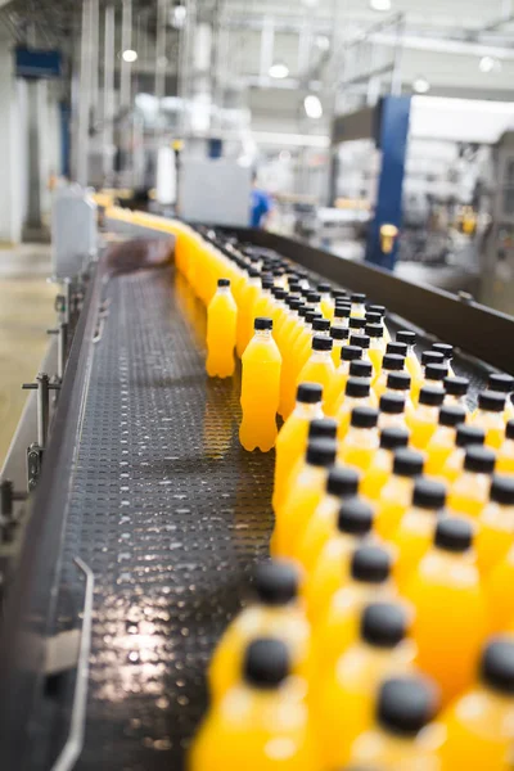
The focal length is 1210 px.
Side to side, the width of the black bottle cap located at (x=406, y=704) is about 3 cm.
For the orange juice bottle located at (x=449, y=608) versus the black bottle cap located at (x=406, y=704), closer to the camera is the black bottle cap.
